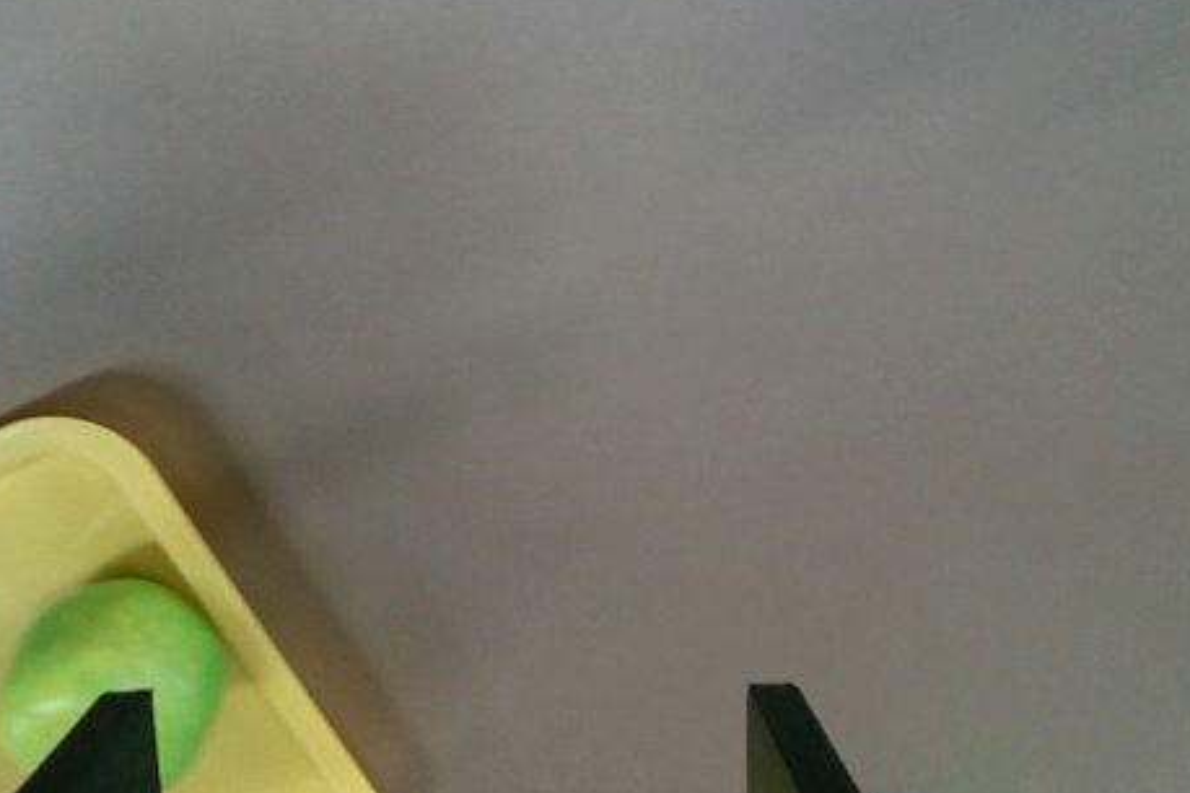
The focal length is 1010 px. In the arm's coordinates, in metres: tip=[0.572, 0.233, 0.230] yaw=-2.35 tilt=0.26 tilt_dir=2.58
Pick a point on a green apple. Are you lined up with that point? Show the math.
Green apple: pixel (125, 636)
Where the gripper would land: (448, 276)
Error right in the picture ≈ -0.122 m
Error up in the picture ≈ -0.115 m
Picture right, in the arm's axes = (cos(yaw), sin(yaw)) = (cos(-2.35), sin(-2.35)) = (-0.703, -0.711)
Picture up, in the arm's axes = (-sin(yaw), cos(yaw)) = (0.711, -0.703)
Move = error right · picture right + error up · picture up = -0.122 · (-0.703, -0.711) + (-0.115) · (0.711, -0.703) = (0.004, 0.168) m
Target = tip + move = (0.572, 0.233) + (0.004, 0.168) = (0.576, 0.401) m
Length of the move = √(0.004² + 0.168²) = 0.168 m
Lined up (within 0.02 m)? 0.168 ≥ 0.02, so no
